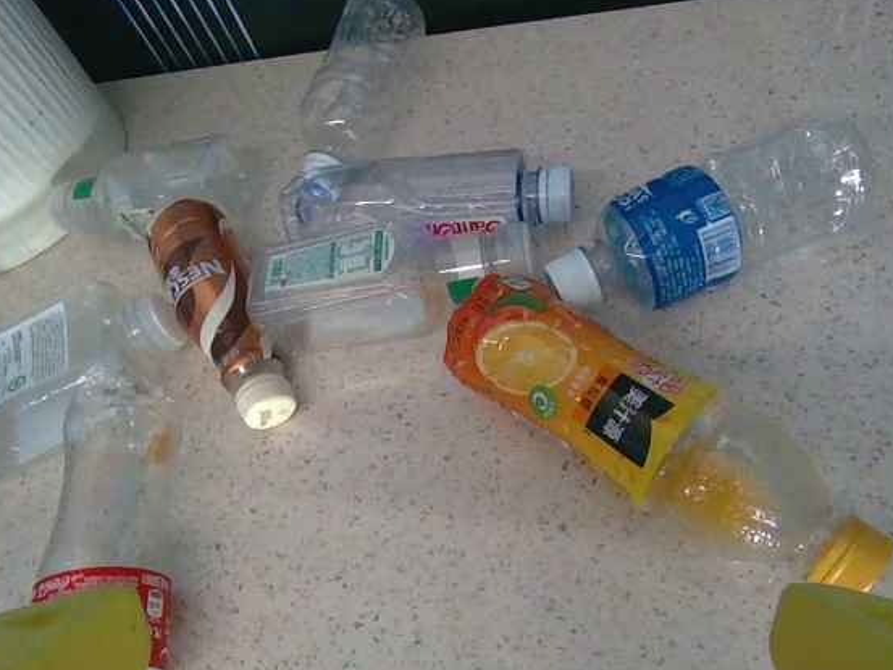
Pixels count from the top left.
If the column index for the blue-label bottle at (x=688, y=231) were accidentally copied from the red-label bottle at (x=107, y=489), would it be too large or too small, with columns numbered left to right?
1) too large 2) too small
2
Scanning this photo from top to bottom, which of the brown bottle at (x=204, y=304) or the orange juice bottle at (x=607, y=409) do you reach last?
1) the brown bottle 2) the orange juice bottle
2
From the camera's view, would pushing the brown bottle at (x=204, y=304) on its left side make it slide toward the blue-label bottle at (x=688, y=231)?
1) yes 2) no
1
Scanning the image column by column from left to right, which do you reach first, the orange juice bottle at (x=607, y=409) or the brown bottle at (x=204, y=304)?
1) the brown bottle 2) the orange juice bottle
1
Poking the orange juice bottle at (x=607, y=409) so it moves toward the image's vertical centre line: left or right side?
1) right 2) left
1
If the photo is rotated 90 degrees clockwise, which ends up farther left: the blue-label bottle at (x=688, y=231) or the orange juice bottle at (x=607, y=409)?
1) the blue-label bottle 2) the orange juice bottle
2
